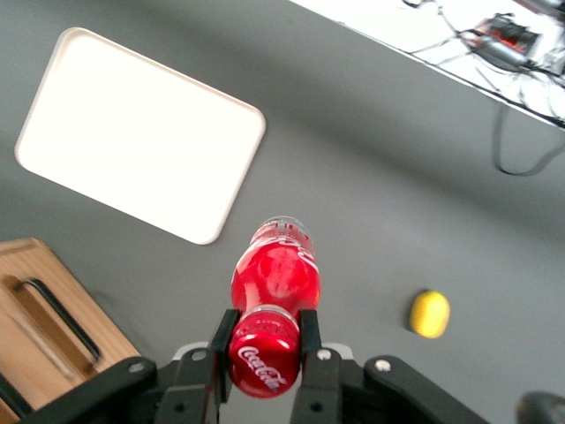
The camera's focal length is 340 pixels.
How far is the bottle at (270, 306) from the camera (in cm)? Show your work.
Real size ≈ 3.8 cm
Edge pixels: (233, 305), (314, 309)
Size in the image = √((314 - 233)² + (309 - 305)²) = 81 px
Distance from the camera = focal length · real size / size in the image = 340 · 3.8 / 81 = 16.0 cm
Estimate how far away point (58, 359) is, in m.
0.480
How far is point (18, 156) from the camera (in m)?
0.602
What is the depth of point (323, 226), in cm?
63.7
